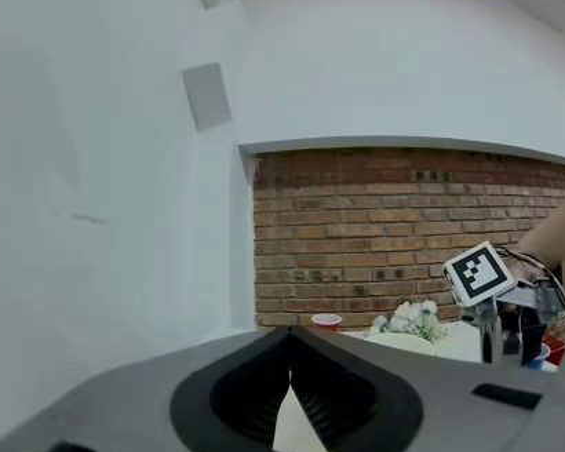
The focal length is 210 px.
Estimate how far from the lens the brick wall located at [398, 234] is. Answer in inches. Around 30.5 in
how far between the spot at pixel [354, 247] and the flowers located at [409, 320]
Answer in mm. Around 389 mm
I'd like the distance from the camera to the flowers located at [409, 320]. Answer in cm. Around 43.5 cm
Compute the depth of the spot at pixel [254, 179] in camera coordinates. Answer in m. Around 0.895 m
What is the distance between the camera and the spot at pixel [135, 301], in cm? Around 42.6 cm
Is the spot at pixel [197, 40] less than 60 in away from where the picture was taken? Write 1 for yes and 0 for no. 1
